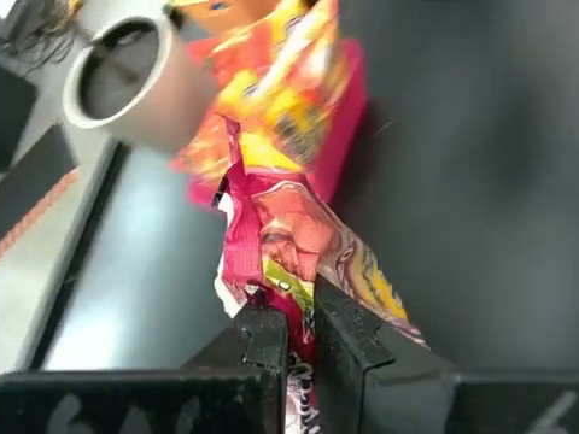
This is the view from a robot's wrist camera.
Q: Is the orange-red packet near column 275, row 283 nearer to the camera than the point at column 50, row 186, or the other way round? Return JSON.
A: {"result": "orange-red packet near column 275, row 283"}
Q: What's the straight distance from the point at column 563, row 227 over to the orange-red packet near column 275, row 283? Give it in cm. Return JSON.
A: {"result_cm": 29.8}
Q: Give me the difference in range between the point at column 51, row 164 and the point at column 331, row 151, the first being farther. Give it in cm. Return JSON.
A: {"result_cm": 174.5}
Q: Using depth, how far is the point at column 167, row 109 from the point at column 51, row 164? Give it in cm. Return JSON.
A: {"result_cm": 213.1}
